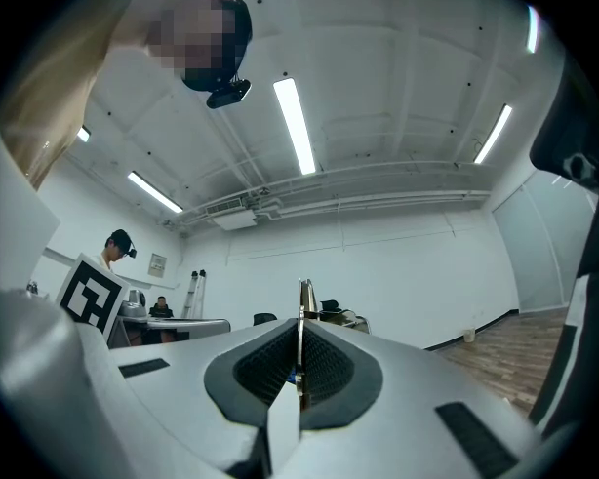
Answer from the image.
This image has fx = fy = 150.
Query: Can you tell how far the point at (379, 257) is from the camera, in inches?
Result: 95.2in
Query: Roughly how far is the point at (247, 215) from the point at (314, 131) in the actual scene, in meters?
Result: 1.903m
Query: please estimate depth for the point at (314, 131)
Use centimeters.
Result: 211.3cm
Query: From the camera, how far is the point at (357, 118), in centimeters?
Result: 190.7cm
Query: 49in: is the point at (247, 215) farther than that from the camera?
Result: yep
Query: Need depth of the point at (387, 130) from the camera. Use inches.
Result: 79.4in
